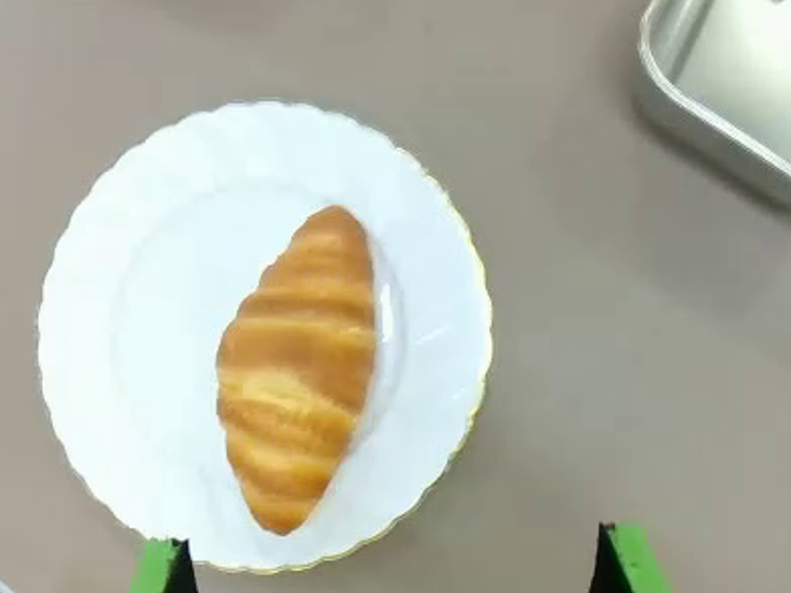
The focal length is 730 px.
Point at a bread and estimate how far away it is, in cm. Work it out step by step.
Pixel: (296, 367)
Edge pixels: (297, 231), (297, 527)
Size in the image = 527 - 231 = 296 px
Actual size ≈ 13.2 cm
Depth = focal length · actual size / size in the image = 730 · 13.2 / 296 = 32.6 cm
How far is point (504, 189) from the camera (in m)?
0.339
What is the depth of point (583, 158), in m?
0.333
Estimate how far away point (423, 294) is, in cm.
33.1
